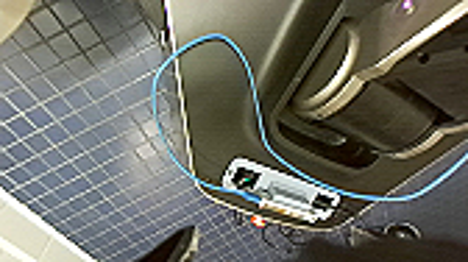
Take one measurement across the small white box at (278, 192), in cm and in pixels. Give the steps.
Physical size ~ 5.4 cm
Endpoints: (273, 206), (286, 175)
Size in pixels = sqrt((286 - 273)**2 + (206 - 175)**2) = 34 px
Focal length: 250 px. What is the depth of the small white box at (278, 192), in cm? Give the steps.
Distance from the camera = focal length * physical size / size in pixels = 250 * 5.4 / 34 = 39.7 cm
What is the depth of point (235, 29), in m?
0.29
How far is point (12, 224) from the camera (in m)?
0.63
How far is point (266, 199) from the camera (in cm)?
36.2
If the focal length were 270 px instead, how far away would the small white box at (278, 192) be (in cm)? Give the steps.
Distance from the camera = focal length * physical size / size in pixels = 270 * 5.4 / 34 = 42.9 cm
